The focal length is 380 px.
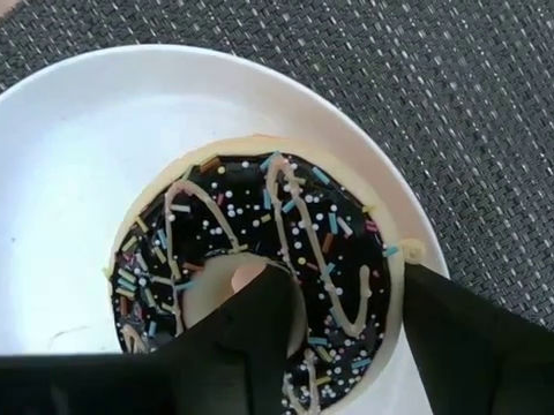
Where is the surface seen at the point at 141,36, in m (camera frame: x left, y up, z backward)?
(0.050, 0.063, -0.144)

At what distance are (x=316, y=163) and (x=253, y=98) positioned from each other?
0.154 feet

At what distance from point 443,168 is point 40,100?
0.138 metres

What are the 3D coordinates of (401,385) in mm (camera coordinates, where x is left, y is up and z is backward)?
(-42, -61, -124)

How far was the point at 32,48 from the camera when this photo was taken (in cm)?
15.4

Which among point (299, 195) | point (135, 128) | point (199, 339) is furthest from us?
point (135, 128)

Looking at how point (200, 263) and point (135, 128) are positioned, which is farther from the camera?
point (135, 128)

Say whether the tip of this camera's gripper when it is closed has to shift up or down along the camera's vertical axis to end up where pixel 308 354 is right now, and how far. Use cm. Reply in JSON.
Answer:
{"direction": "down", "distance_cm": 1.7}

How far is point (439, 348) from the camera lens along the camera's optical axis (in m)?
0.077

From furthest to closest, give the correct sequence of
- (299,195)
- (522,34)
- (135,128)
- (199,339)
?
(135,128) > (522,34) > (299,195) > (199,339)

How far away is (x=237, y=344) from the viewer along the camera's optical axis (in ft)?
0.202

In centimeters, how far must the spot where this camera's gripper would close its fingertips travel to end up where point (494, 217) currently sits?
6.0

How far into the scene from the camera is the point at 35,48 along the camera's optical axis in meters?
0.154

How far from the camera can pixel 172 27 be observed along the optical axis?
0.464 feet

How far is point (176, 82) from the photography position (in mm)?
127

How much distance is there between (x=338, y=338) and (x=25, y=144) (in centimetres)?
12.8

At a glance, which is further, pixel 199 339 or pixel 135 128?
pixel 135 128

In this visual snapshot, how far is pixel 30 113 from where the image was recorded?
0.135 meters

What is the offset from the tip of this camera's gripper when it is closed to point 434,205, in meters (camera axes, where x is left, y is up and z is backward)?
(-0.035, 0.020, -0.020)

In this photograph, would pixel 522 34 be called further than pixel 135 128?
No

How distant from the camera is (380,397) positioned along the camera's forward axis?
128 mm

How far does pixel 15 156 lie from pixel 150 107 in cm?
5.3

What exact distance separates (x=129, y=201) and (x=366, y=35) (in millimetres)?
105

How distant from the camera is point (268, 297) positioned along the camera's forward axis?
8.1 centimetres

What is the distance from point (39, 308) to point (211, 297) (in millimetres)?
104

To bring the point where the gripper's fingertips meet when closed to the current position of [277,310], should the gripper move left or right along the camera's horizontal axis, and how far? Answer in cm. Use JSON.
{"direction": "left", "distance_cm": 2.0}

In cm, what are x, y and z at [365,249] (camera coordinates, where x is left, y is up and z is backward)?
(-2.0, -1.0, -8.4)
